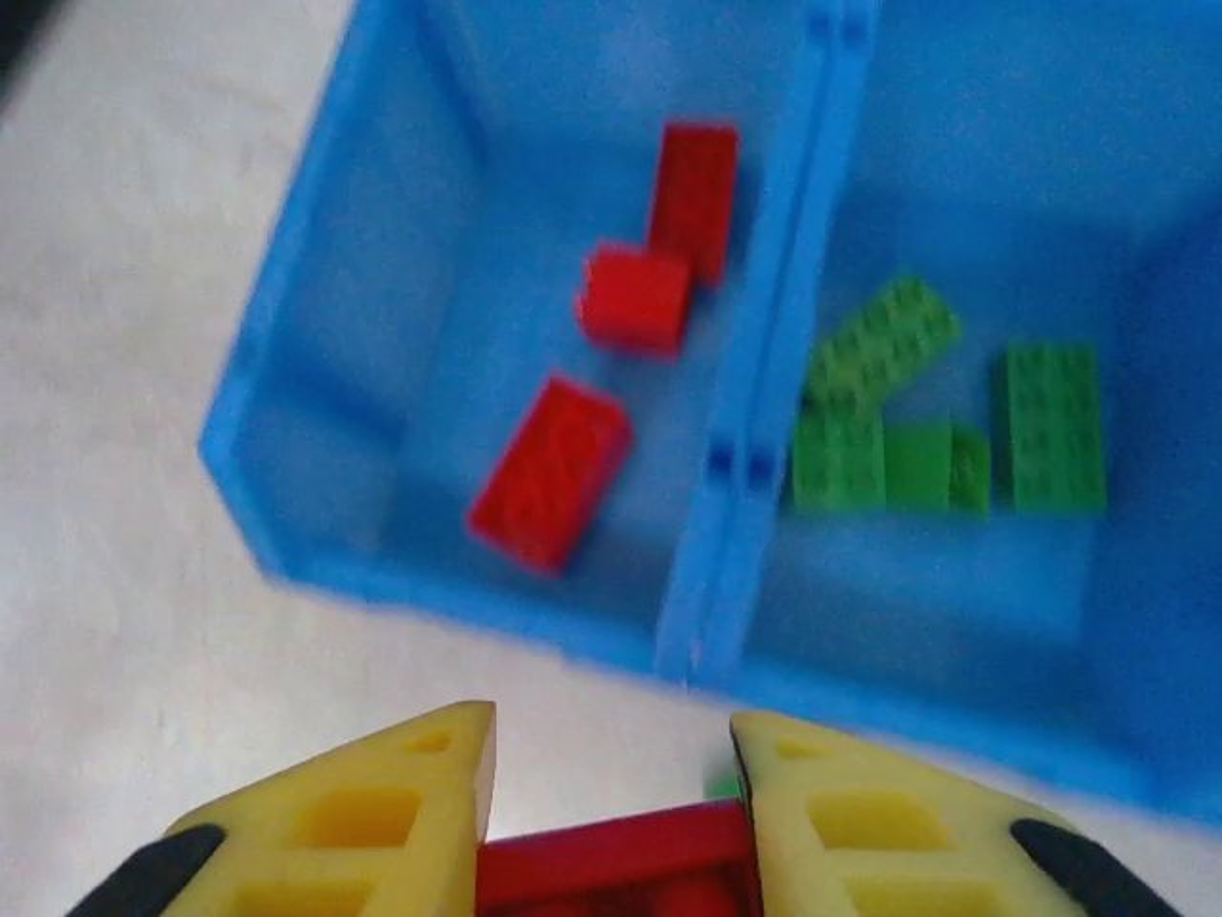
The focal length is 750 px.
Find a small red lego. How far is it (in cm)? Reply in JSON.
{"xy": [634, 300], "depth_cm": 29.0}
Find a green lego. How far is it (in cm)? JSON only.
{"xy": [905, 329], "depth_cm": 28.9}
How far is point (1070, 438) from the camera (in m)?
0.275
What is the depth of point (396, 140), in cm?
26.9
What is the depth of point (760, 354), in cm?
20.1
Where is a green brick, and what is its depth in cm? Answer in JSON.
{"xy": [837, 472], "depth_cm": 26.1}
